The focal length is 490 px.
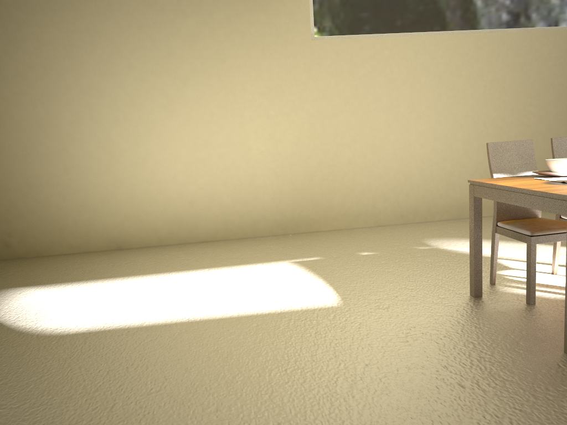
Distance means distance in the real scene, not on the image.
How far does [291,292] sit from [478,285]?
1304 mm

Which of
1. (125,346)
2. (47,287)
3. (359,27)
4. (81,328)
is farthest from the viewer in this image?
(359,27)

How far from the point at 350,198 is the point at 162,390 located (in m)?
3.93

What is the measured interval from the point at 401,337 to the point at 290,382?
76cm

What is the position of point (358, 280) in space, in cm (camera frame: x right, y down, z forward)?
(59, 53, 386)

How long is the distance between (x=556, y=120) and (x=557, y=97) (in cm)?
29

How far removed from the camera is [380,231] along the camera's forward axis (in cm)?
570

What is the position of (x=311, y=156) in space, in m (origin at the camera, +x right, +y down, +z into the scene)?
(0.33, -0.66, 5.73)

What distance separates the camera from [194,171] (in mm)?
5577

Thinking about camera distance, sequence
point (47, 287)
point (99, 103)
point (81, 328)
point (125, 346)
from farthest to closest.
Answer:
point (99, 103) > point (47, 287) > point (81, 328) > point (125, 346)

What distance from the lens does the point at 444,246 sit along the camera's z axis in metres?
4.76

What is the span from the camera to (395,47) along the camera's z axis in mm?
5675

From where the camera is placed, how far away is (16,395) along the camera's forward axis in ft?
7.77

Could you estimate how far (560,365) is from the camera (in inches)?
91.3

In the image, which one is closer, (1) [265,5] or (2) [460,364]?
(2) [460,364]

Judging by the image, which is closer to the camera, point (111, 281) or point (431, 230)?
point (111, 281)

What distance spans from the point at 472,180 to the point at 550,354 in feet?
3.90

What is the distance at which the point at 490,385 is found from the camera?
2.18m

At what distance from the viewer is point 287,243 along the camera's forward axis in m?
5.34

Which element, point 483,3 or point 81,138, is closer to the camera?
point 81,138

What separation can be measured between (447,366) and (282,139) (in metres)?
3.73

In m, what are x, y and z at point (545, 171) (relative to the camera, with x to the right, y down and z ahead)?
(1.72, -0.27, 3.22)

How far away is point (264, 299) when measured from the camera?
3542mm
